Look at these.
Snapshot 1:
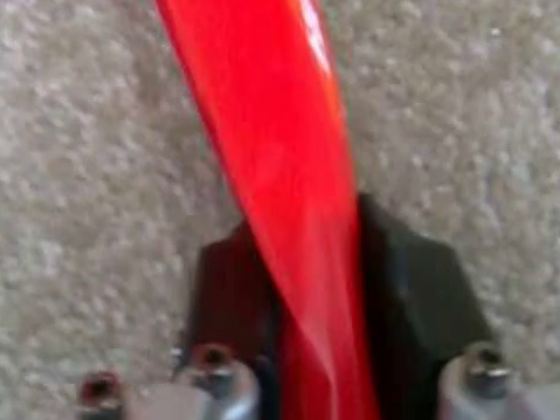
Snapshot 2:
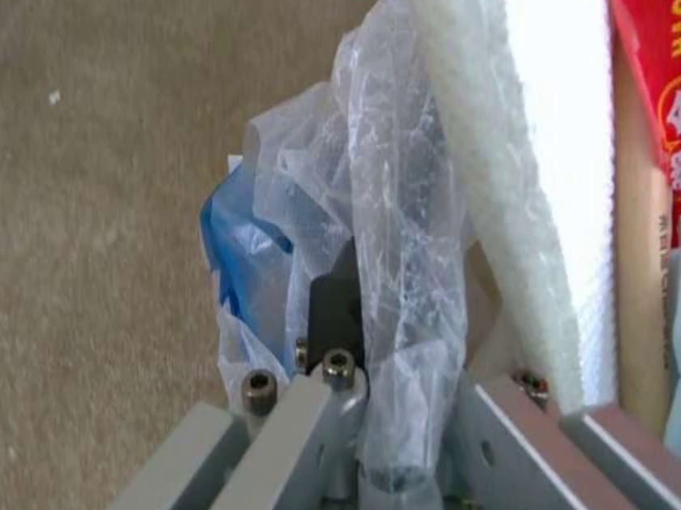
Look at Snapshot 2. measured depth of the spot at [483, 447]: 0.09 meters.
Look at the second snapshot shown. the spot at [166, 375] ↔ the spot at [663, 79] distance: 0.40 meters.
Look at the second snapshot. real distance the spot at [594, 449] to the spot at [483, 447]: 0.02 meters.
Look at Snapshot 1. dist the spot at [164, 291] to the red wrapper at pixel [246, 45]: 0.06 meters.
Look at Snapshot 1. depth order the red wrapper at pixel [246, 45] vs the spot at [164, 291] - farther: The spot at [164, 291].
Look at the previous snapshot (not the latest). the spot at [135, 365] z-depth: 0.14 meters.
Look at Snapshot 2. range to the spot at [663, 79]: 0.10 meters.
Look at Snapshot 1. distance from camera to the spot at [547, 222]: 0.14 meters.
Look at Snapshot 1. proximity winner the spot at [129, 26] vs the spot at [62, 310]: The spot at [62, 310].
